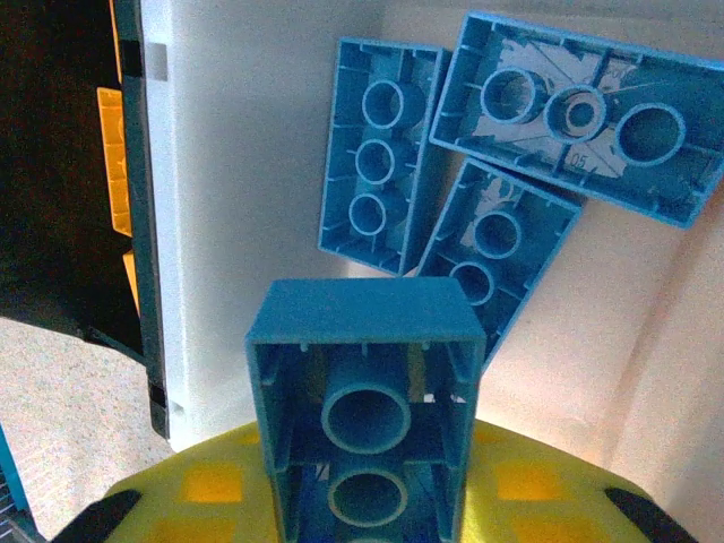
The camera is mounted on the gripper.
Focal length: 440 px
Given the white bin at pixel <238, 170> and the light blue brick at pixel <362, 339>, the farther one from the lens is the white bin.
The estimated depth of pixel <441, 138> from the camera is 117mm.
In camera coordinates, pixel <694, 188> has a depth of 96mm.
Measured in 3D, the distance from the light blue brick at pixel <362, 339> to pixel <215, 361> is 76mm.
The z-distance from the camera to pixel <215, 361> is 126mm.
